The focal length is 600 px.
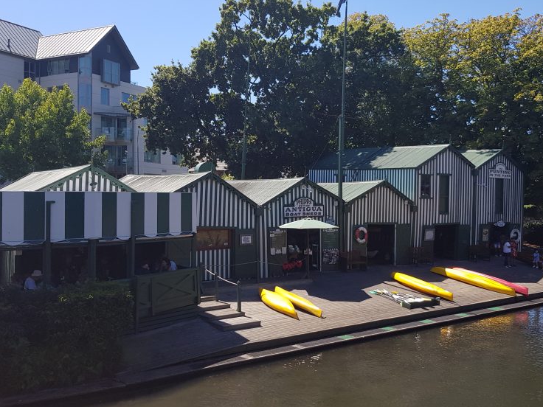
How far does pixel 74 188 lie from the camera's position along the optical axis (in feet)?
61.8

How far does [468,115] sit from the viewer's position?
3940cm

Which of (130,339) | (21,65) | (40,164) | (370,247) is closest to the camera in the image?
(130,339)

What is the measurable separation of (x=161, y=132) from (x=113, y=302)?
98.0ft

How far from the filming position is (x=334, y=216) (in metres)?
27.4

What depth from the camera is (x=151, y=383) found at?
1426cm

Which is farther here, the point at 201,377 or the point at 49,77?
the point at 49,77

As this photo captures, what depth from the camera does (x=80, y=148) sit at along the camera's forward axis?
130ft

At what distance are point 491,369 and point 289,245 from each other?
12504mm

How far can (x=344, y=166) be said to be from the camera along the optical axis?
35913 mm

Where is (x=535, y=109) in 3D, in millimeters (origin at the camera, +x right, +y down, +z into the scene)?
(16017, -5696, 35267)

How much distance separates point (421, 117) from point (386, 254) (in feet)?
53.0

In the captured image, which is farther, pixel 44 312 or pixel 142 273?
pixel 142 273

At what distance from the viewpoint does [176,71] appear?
4244cm

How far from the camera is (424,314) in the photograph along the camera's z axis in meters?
21.4

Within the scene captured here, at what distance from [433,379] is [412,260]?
1520cm

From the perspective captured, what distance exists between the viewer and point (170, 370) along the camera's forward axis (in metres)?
14.9

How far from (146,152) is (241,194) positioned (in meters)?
34.6

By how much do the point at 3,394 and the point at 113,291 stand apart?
3.06 m

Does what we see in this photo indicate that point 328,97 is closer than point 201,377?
No

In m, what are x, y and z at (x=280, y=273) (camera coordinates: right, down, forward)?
(0.40, 2.97, 25.61)

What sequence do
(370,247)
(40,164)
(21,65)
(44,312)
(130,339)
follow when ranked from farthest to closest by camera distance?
1. (21,65)
2. (40,164)
3. (370,247)
4. (130,339)
5. (44,312)

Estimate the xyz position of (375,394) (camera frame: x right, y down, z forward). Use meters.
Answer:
(2.42, 4.44, 13.88)
